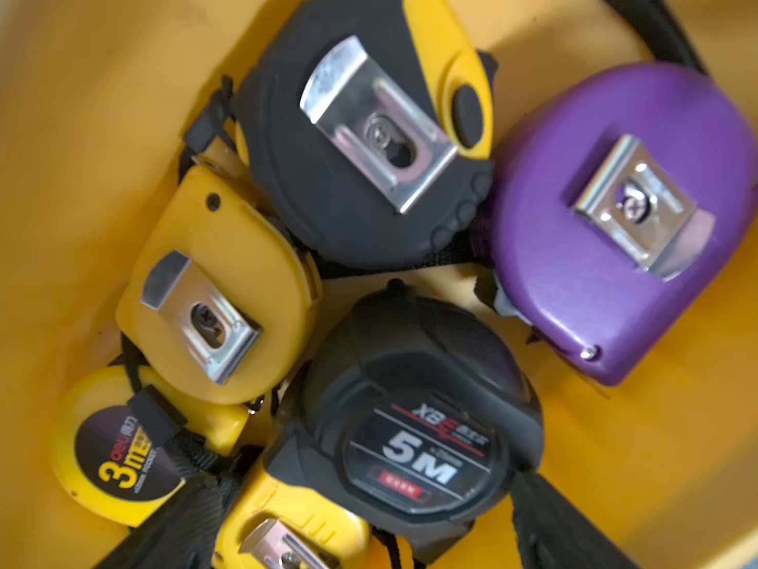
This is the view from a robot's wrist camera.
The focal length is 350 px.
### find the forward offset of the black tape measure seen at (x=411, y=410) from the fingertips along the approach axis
5 mm

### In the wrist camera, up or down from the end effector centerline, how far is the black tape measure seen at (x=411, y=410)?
26 mm up

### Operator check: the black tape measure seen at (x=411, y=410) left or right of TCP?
right

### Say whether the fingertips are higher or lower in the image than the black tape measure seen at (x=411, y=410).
lower

